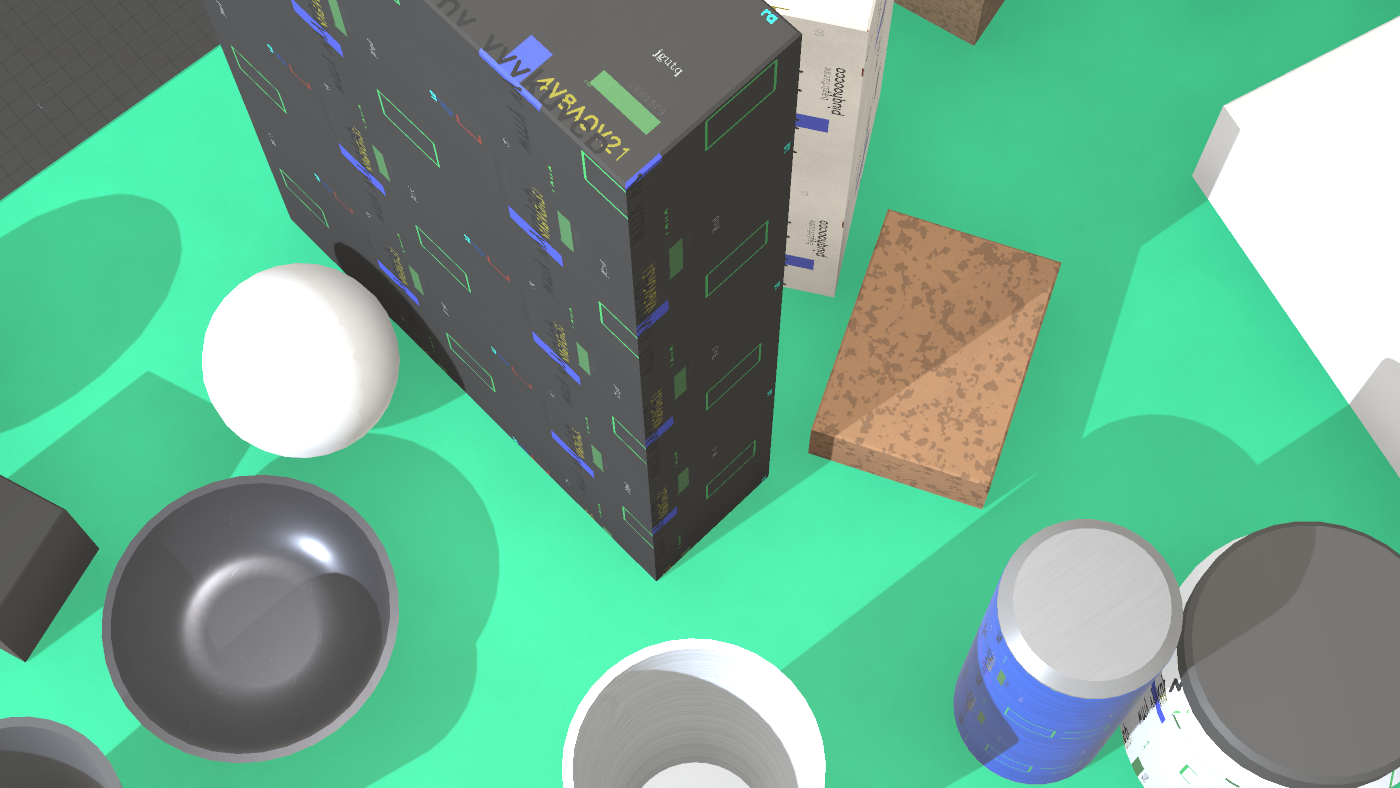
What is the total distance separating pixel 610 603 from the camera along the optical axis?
0.790m

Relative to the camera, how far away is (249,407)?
2.494 ft

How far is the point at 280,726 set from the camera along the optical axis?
2.515ft

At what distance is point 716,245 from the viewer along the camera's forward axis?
57.6 centimetres

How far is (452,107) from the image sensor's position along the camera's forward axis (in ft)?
1.846

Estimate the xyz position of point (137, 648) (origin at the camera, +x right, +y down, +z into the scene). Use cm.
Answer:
(-18.9, 8.6, 77.1)

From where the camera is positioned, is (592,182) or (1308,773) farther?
(1308,773)

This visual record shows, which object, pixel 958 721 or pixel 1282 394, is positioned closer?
pixel 958 721

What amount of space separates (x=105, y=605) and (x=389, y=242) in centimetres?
15.8

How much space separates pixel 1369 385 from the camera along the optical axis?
0.792 m

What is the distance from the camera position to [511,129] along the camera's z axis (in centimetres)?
53.6

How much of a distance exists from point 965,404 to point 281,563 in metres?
0.242

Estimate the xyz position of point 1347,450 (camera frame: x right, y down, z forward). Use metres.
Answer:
(0.228, 0.020, 0.809)

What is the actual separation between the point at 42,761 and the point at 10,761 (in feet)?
0.033

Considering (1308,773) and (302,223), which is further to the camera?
(302,223)

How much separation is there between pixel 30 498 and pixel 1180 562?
1.279 ft

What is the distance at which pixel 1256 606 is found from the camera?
68.5 cm

